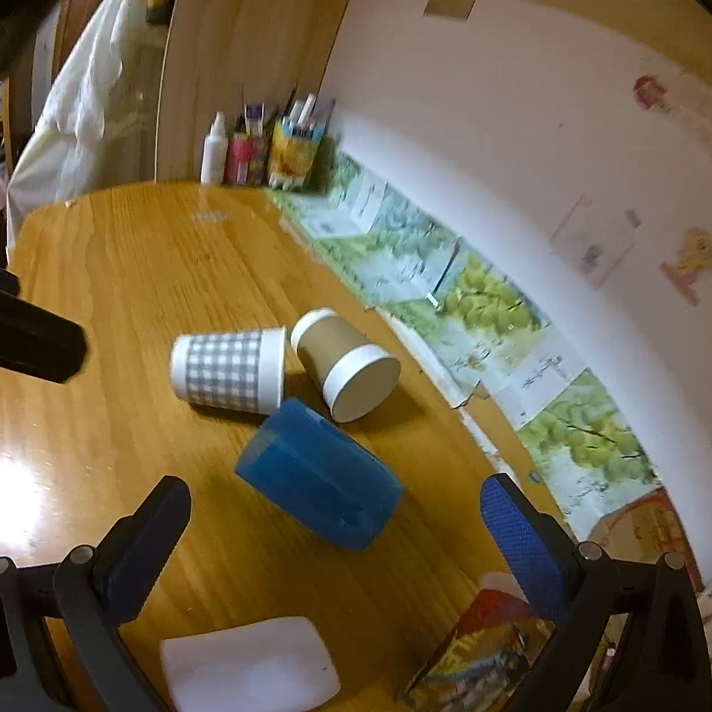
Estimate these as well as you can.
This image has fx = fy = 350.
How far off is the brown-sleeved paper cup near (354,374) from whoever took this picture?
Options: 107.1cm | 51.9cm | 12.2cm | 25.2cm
25.2cm
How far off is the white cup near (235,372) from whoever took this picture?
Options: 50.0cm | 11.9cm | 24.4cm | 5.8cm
24.4cm
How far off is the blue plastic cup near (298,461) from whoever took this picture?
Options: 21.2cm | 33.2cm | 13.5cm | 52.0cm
21.2cm
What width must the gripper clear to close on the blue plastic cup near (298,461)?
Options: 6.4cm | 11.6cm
6.4cm
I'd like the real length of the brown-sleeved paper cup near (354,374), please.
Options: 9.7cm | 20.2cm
9.7cm
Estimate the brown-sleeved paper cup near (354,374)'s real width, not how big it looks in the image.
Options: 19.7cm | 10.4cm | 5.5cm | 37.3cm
5.5cm
